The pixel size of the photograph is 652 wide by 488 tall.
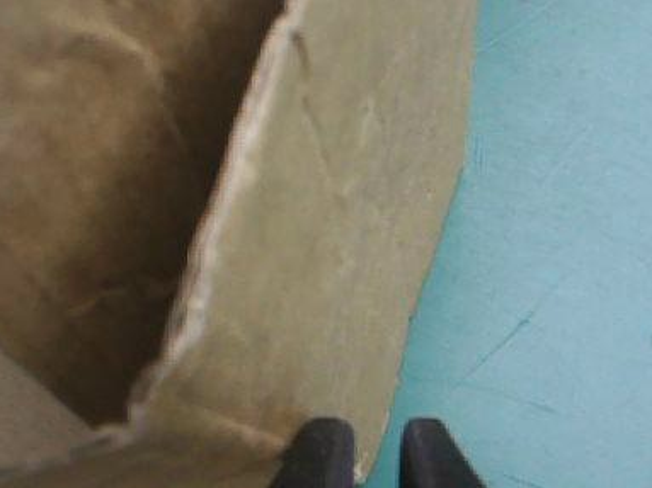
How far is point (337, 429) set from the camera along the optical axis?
0.11 meters

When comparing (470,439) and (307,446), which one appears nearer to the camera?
(307,446)

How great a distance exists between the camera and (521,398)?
9.26 inches

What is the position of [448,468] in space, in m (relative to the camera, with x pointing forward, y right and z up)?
(0.100, 0.015, -0.027)

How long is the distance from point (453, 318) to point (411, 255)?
1.73 inches

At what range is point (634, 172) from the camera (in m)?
0.25

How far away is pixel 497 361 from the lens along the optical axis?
239 mm

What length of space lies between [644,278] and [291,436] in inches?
5.78

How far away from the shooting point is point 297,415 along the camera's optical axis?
0.438ft

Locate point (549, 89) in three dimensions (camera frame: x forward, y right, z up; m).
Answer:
(0.262, 0.070, 0.049)

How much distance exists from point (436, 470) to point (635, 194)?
0.571 ft

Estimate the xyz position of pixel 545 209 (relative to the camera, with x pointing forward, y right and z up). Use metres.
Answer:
(0.251, 0.066, 0.010)

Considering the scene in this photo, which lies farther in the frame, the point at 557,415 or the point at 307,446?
the point at 557,415

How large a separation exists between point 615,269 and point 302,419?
140 millimetres

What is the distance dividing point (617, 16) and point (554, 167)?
0.183 ft

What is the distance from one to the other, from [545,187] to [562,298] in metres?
0.04

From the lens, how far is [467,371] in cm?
23.9

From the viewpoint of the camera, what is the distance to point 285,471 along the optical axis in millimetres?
100

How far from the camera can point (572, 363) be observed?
0.24 meters

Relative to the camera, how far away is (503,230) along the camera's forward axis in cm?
25.0

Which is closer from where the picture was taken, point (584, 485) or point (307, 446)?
point (307, 446)
